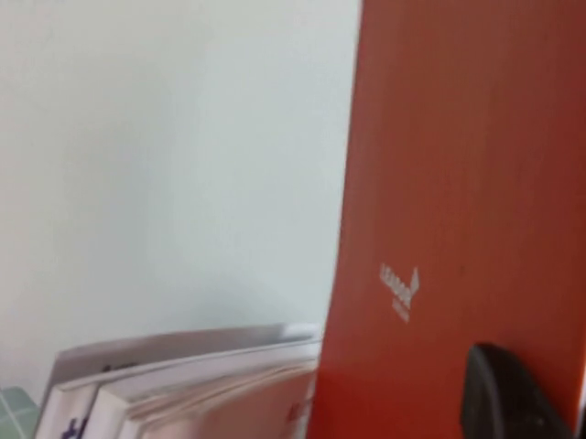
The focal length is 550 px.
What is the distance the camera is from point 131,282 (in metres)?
0.634

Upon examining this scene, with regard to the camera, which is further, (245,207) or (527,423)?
(245,207)

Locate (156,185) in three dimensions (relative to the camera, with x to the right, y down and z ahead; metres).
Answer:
(-0.141, -0.044, 0.602)

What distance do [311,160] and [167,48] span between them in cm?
19.0

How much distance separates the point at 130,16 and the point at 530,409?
1.821 feet

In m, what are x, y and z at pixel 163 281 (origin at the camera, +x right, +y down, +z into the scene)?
(-0.141, 0.064, 0.638)

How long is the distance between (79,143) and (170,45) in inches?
5.49

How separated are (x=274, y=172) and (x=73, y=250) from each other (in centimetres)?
23.8

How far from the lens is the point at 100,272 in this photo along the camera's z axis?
24.62 inches

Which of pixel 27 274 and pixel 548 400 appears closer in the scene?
pixel 548 400

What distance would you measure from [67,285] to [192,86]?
26.5 centimetres

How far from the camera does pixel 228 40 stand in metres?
0.566

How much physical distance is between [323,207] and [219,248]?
0.128m

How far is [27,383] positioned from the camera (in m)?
0.652

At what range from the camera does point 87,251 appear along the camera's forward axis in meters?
0.617

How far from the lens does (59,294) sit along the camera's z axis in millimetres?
629

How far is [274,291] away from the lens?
65.6 centimetres

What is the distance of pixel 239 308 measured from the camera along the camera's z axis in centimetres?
66.0

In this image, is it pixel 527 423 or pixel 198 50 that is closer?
pixel 527 423

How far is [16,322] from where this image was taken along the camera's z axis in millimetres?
637

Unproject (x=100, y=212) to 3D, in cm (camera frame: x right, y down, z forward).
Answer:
(-20.2, -1.5, 60.5)
